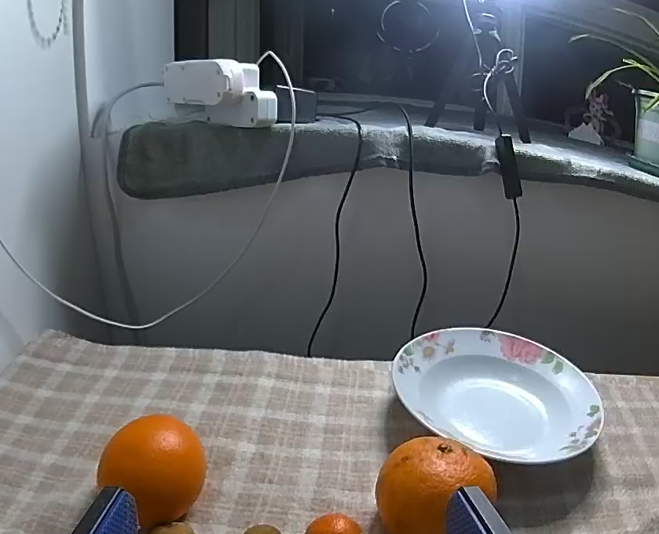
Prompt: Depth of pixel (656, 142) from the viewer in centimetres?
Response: 53.9

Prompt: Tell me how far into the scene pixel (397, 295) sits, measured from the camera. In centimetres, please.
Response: 56.2

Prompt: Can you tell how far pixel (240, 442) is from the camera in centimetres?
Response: 32.6

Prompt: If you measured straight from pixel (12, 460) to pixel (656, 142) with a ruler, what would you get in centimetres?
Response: 79.9

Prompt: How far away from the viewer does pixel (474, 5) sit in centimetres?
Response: 54.4

